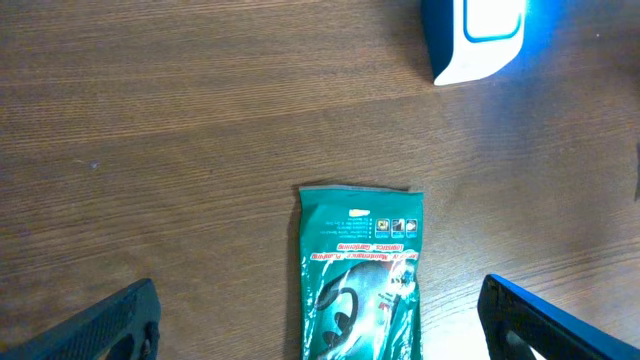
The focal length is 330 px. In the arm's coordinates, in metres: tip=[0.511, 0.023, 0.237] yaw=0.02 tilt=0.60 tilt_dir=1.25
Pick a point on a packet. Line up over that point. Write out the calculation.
Packet: at (361, 221)
Going straight down, the gripper lands at: (266, 235)
Offset right in the picture ≈ 0.096 m
Offset up in the picture ≈ 0.016 m
Picture right, in the arm's axes = (cos(yaw), sin(yaw)) = (cos(0.02), sin(0.02)) = (1.000, 0.020)
Picture up, in the arm's axes = (-sin(yaw), cos(yaw)) = (-0.020, 1.000)
Move = offset right × picture right + offset up × picture up = 0.096 × (1.000, 0.020) + 0.016 × (-0.020, 1.000) = (0.096, 0.018) m
Target = tip + move = (0.511, 0.023) + (0.096, 0.018) = (0.607, 0.041) m
Length of the move = √(0.096² + 0.018²) = 0.098 m
Lined up before the move (within 0.02 m)? 0.098 ≥ 0.02, so no
